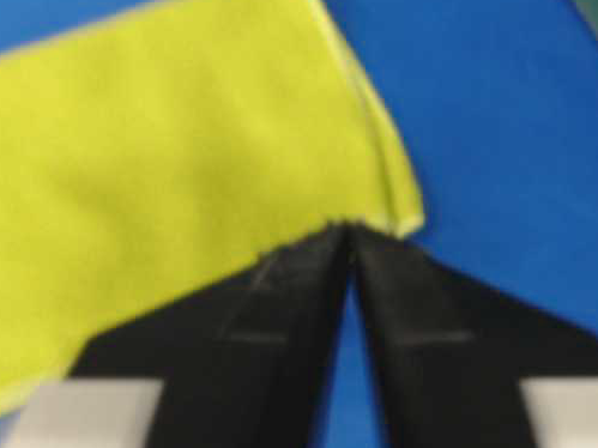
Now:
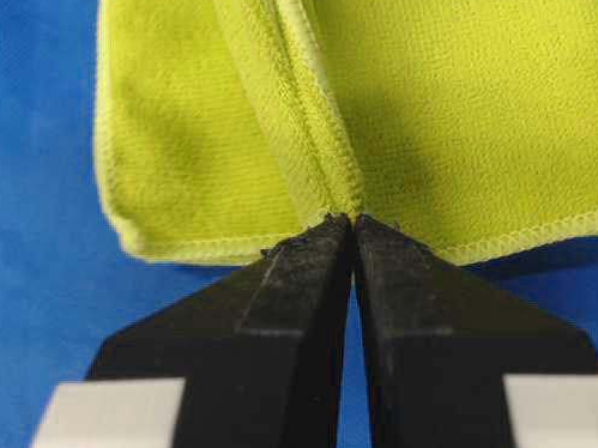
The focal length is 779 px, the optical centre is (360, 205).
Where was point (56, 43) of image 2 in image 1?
out of view
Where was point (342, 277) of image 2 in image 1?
on the gripper
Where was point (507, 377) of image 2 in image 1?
on the gripper
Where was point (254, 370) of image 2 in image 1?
on the gripper
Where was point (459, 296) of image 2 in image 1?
on the gripper
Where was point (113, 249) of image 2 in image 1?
out of view
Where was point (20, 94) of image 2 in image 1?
out of view
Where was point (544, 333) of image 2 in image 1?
on the gripper
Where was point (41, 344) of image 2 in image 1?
out of view
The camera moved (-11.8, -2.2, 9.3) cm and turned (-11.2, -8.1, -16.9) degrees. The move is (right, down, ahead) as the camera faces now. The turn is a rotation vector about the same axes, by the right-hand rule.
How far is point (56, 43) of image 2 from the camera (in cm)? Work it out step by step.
Same point in image 1: out of view, so can't triangulate
Depth ≈ 24.3 cm
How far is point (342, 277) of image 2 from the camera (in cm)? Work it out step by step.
Same point in image 1: it moves with the camera, so can't triangulate
Depth ≈ 13.6 cm
